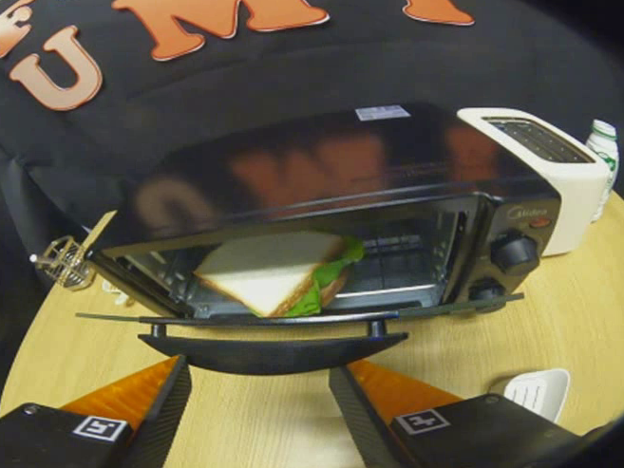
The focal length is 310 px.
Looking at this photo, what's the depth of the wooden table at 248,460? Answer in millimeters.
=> 217 millimeters.
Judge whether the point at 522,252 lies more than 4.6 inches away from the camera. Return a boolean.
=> True
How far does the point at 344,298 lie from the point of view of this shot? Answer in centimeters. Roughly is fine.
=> 30 centimeters.
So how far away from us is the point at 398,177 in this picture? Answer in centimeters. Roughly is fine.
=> 20 centimeters.
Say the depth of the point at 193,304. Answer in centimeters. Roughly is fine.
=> 34 centimeters.
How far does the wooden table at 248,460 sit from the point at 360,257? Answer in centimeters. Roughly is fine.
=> 26 centimeters.
